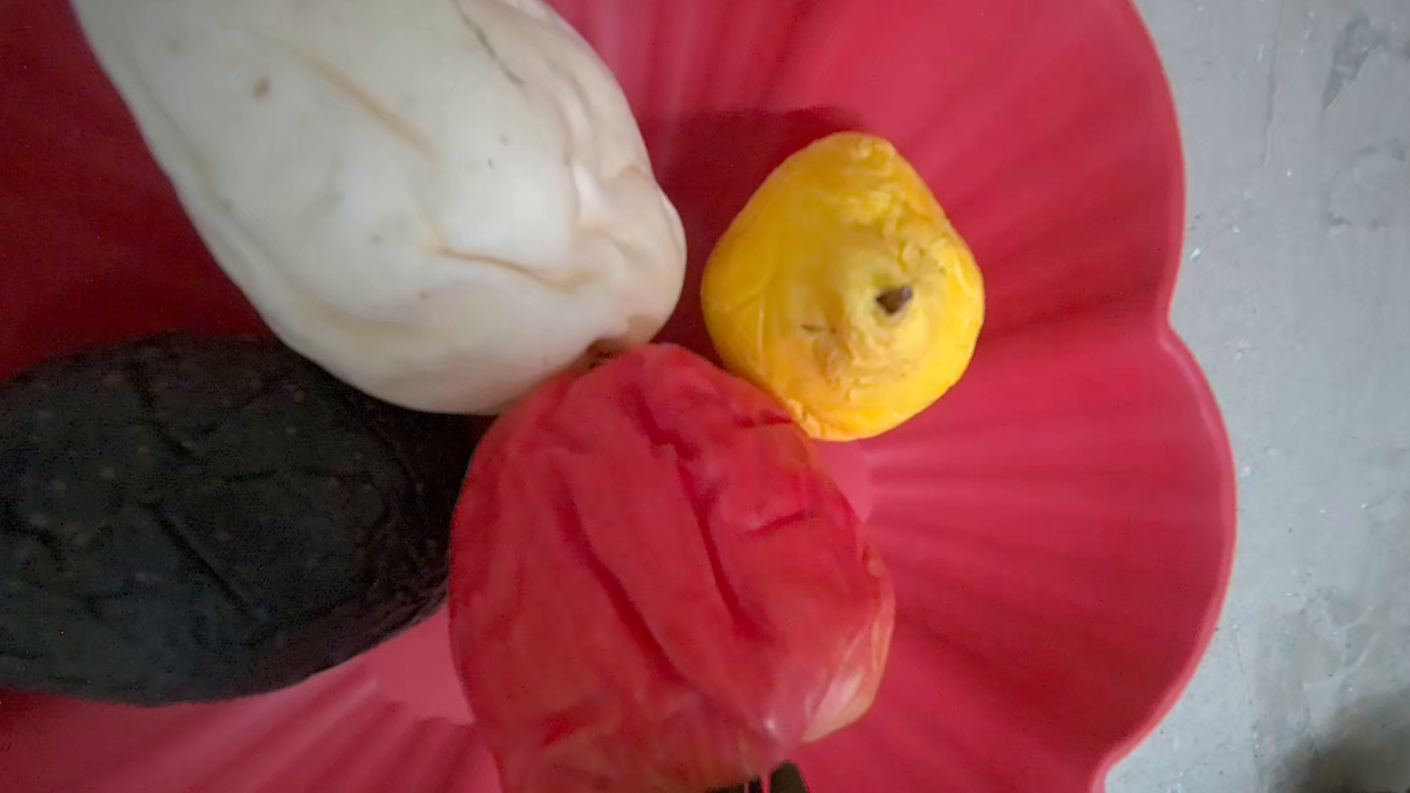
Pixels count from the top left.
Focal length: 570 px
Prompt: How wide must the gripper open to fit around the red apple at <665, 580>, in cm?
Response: A grasp on the red apple at <665, 580> requires a jaw opening of about 6.4 cm.

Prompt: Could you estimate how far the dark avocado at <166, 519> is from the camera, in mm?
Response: The distance between the lens and the dark avocado at <166, 519> is 77 mm.

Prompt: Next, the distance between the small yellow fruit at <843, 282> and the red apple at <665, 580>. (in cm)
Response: The 3D distance between the small yellow fruit at <843, 282> and the red apple at <665, 580> comes to 5.3 cm.

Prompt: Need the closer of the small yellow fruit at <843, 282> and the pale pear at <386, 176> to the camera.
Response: Out of the small yellow fruit at <843, 282> and the pale pear at <386, 176>, closest to the camera is the pale pear.

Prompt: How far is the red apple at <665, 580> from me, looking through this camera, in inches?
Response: In this image, the depth of the red apple at <665, 580> is roughly 3.1 in.

